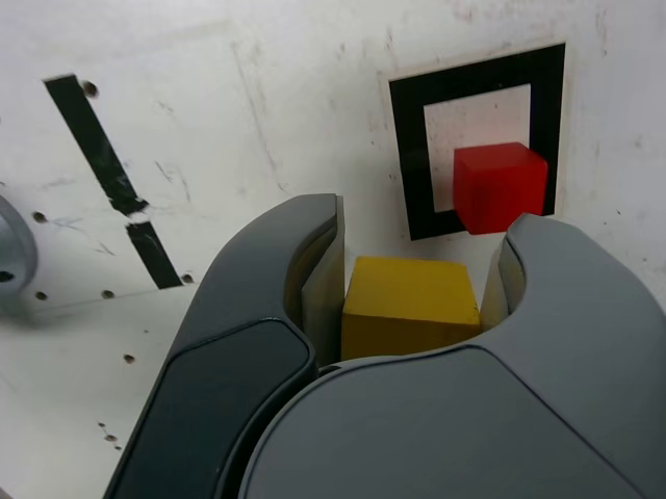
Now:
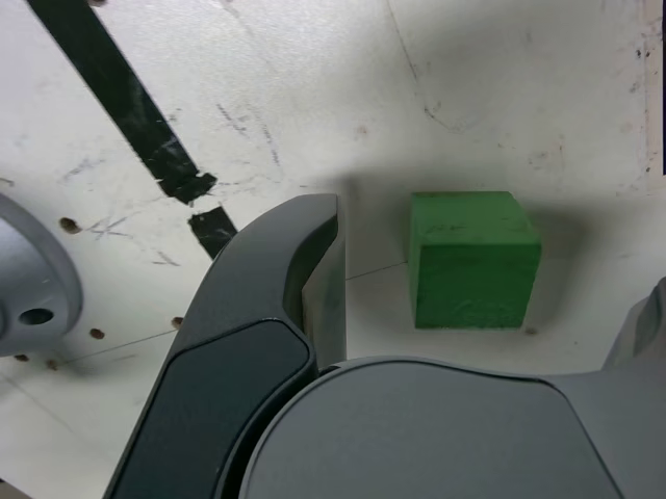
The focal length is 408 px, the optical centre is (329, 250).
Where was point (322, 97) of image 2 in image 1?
[219, 168]
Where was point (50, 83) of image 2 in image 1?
[49, 131]
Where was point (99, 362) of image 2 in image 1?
[38, 318]
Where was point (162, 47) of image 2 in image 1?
[126, 125]
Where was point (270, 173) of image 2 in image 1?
[183, 205]
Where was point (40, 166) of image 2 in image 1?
[28, 177]
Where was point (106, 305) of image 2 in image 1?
[54, 275]
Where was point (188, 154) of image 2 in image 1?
[132, 186]
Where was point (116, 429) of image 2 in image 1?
[39, 375]
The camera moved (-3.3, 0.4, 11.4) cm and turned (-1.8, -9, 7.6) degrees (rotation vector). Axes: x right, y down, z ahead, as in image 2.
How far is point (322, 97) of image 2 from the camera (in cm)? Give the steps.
Same point in image 1: (219, 168)
Lens distortion: small
With the camera's turn undone = (219, 168) rotated by (1.8, 9, -7.6) degrees = (274, 168)
Parallax in y = 168 − 97 = 71 px
Pixels from centre = 168 − 250 = -82 px
Depth = (focal length × move down − pixels from centre × move ahead) / parallax = (408 × 0.4 − (-82) × 11.4) / 71 = (163.2 − (-934.8)) / 71 = 1098 / 71 = 15.5 cm
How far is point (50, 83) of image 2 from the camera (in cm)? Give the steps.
Same point in image 1: (49, 131)
Lens distortion: small
With the camera's turn undone = (49, 131) rotated by (1.8, 9, -7.6) degrees = (120, 159)
Parallax in y = 159 − 83 = 76 px
Pixels from centre = 159 − 250 = -91 px
Depth = (focal length × move down − pixels from centre × move ahead) / parallax = (408 × 0.4 − (-91) × 11.4) / 76 = (163.2 − (-1037.4)) / 76 = 1200.6 / 76 = 15.8 cm
